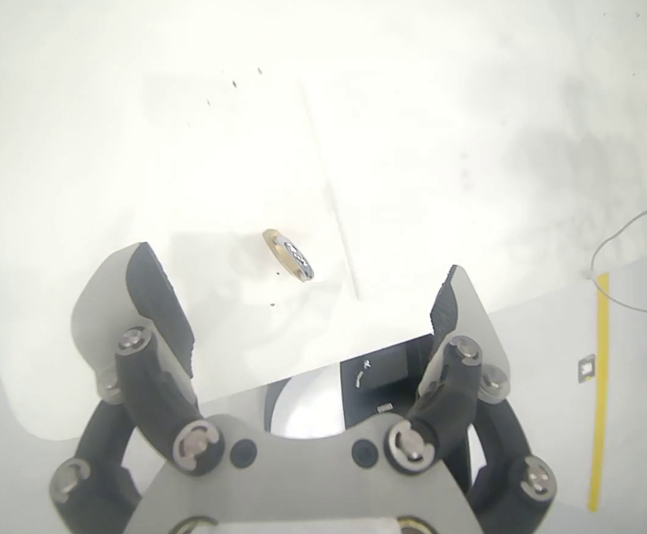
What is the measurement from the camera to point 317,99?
0.780 ft

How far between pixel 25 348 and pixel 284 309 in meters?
0.197

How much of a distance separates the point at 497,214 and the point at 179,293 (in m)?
0.322

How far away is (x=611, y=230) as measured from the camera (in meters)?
0.389

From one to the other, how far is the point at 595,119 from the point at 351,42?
13.47 inches

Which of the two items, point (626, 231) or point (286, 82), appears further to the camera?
point (626, 231)

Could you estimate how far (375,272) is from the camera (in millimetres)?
275

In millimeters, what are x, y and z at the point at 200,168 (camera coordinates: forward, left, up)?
(217, 96, 76)

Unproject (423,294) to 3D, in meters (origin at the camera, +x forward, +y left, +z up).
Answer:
(0.295, -0.100, -0.027)

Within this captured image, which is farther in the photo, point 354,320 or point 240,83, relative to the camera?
point 354,320

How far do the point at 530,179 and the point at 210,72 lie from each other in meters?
0.342

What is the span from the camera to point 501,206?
1.023 feet

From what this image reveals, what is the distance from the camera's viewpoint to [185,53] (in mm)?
203

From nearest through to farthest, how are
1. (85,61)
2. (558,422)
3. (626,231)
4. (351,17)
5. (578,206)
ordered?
(85,61), (351,17), (578,206), (626,231), (558,422)

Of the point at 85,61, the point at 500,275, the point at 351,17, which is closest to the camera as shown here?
the point at 85,61

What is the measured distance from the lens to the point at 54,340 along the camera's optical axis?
0.201m

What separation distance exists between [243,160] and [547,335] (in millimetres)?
1594

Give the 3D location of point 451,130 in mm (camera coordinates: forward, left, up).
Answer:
(281, -126, 134)

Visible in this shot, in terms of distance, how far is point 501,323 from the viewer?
3.974ft

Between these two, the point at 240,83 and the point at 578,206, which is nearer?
the point at 240,83

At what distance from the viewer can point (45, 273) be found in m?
0.193

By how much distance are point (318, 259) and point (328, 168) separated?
79 mm

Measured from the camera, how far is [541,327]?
131.1 centimetres
